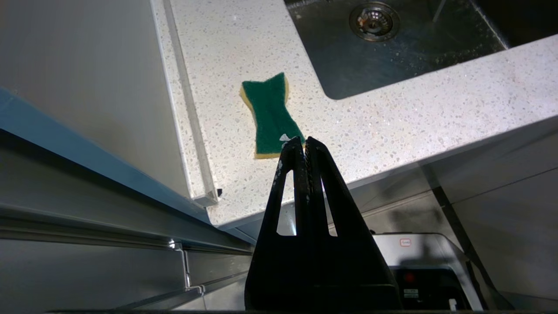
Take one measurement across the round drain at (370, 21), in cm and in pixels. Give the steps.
Physical size ≈ 11.7 cm
Opposite edges: (349, 21), (399, 21)
Apparent size = 399 - 349 = 50 px
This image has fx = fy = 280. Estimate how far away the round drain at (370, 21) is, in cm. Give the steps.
Distance from the camera = focal length × physical size / apparent size = 280 × 11.7 / 50 = 65.5 cm
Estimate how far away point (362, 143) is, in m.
0.318
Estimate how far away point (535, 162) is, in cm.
67.1
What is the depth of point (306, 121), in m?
0.331
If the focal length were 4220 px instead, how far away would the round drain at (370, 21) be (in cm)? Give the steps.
Distance from the camera = focal length × physical size / apparent size = 4220 × 11.7 / 50 = 987.5 cm
